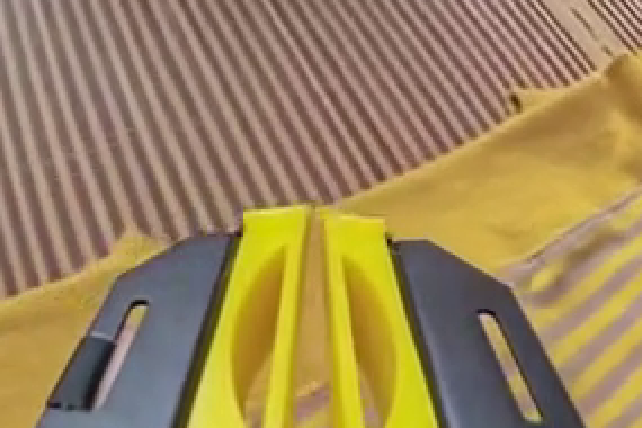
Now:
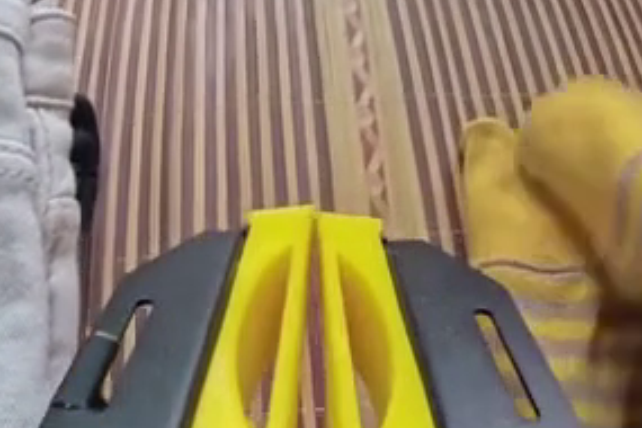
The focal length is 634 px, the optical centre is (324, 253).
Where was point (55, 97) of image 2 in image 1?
out of view
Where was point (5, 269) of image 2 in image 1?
out of view
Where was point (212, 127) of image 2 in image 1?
out of view
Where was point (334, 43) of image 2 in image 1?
out of view
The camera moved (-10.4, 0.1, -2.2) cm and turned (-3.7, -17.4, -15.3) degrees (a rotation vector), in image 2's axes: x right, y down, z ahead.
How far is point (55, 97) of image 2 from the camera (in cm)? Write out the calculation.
Match in image 1: out of view, so can't triangulate
Depth ≈ 20.7 cm
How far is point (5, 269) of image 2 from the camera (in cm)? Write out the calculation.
Match in image 1: out of view, so can't triangulate
Depth ≈ 17.1 cm
